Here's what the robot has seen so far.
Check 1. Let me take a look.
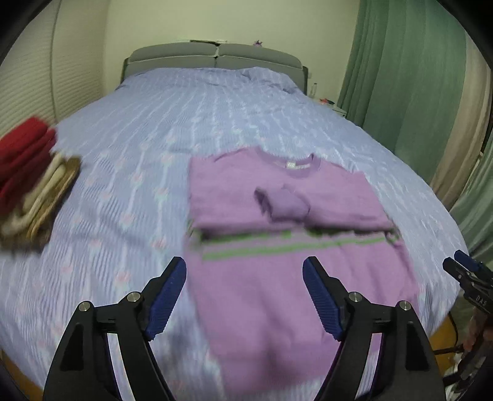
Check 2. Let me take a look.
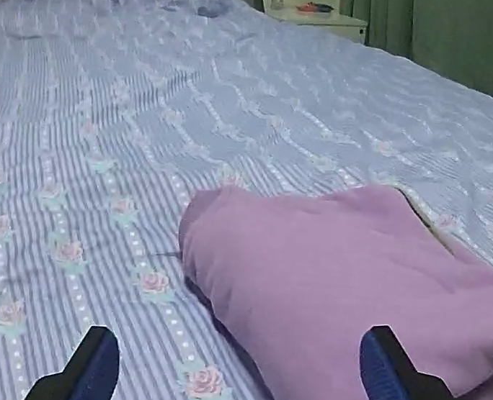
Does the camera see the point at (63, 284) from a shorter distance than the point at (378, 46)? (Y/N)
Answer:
Y
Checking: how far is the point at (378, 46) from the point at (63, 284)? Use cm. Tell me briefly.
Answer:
Straight line: 207 centimetres.
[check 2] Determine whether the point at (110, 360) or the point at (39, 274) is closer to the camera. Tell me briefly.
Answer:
The point at (110, 360).
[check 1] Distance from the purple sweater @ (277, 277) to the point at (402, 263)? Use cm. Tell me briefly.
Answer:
I'd say 24 centimetres.
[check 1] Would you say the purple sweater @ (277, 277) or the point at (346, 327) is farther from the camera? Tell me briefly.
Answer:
It's the purple sweater @ (277, 277).
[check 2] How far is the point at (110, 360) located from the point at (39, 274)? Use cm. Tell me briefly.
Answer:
About 18 centimetres.
